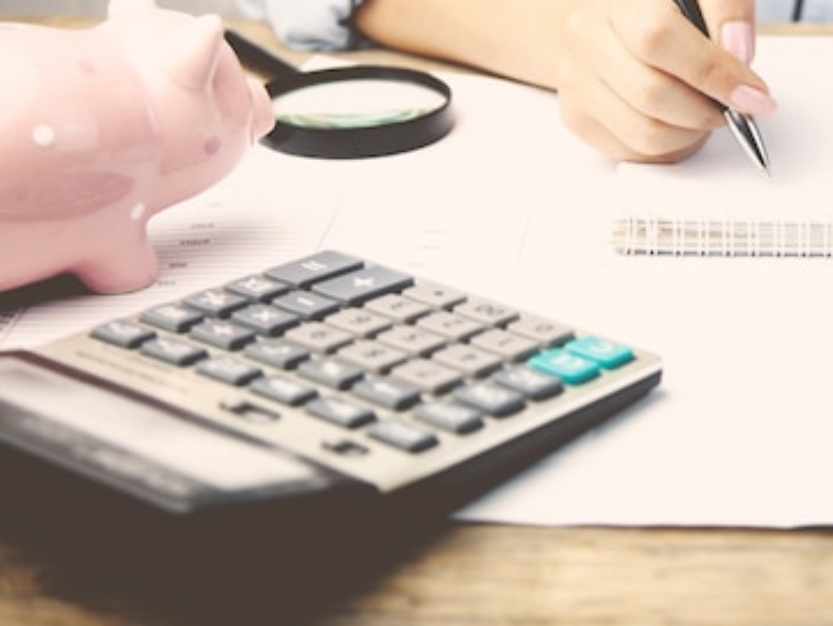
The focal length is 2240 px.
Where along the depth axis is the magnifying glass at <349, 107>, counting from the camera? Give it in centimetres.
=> Roughly 93.8 centimetres
